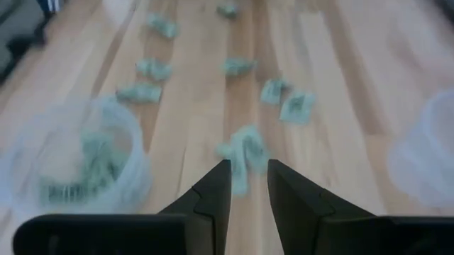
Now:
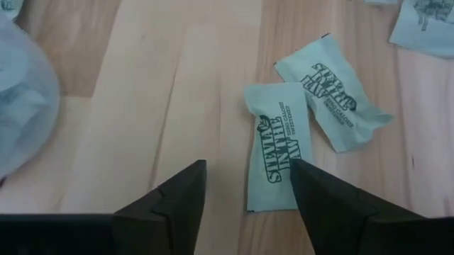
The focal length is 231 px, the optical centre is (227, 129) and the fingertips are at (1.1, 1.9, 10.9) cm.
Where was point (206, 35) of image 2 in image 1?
[198, 123]
